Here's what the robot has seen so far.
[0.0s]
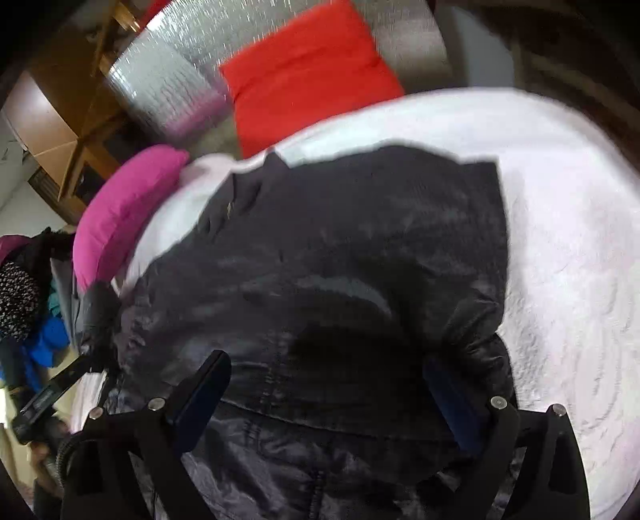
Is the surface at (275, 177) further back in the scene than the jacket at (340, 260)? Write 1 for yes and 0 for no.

1

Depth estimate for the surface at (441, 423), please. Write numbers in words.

Nine centimetres

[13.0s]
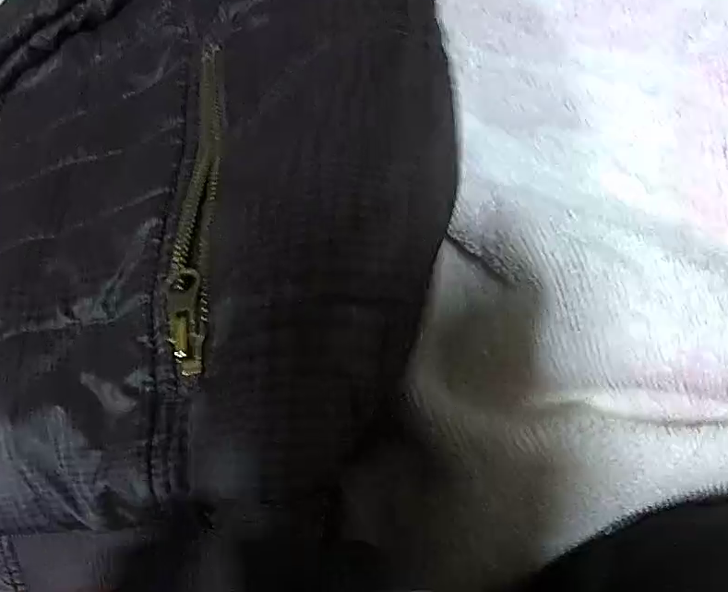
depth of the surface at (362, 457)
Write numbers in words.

Thirteen centimetres

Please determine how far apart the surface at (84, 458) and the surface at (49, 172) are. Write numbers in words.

Fifteen centimetres

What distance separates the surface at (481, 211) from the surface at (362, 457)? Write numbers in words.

Seven centimetres

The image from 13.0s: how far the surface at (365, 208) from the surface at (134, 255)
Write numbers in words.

Eight centimetres

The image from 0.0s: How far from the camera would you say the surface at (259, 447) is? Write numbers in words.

Eleven centimetres

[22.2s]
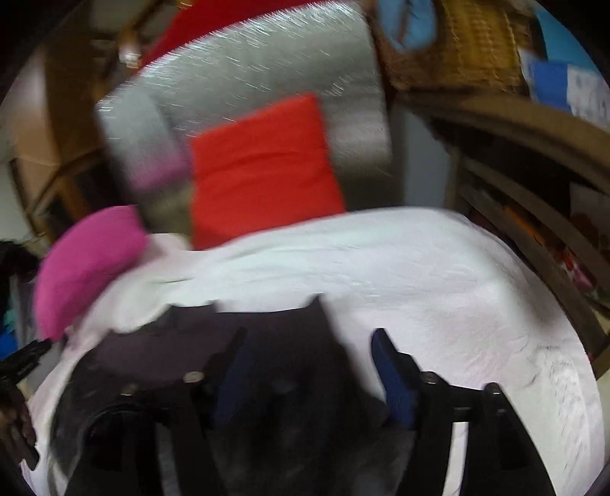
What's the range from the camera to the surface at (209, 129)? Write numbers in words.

Fifty-eight centimetres

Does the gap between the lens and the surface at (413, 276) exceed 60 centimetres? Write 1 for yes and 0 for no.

0

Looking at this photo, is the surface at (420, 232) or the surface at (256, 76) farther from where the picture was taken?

The surface at (256, 76)

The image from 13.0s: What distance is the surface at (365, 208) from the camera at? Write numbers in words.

Fourteen centimetres

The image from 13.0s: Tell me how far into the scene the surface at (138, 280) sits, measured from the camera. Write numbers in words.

Seventeen centimetres

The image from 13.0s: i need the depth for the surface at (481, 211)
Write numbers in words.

Fifteen centimetres

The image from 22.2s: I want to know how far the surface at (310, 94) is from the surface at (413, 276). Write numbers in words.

Fifty-six centimetres

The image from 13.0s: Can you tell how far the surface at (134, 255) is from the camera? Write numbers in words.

Seventeen centimetres

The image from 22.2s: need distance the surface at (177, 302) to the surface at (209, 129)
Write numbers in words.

Fifty-three centimetres

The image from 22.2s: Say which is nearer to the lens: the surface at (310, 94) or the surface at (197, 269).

The surface at (197, 269)

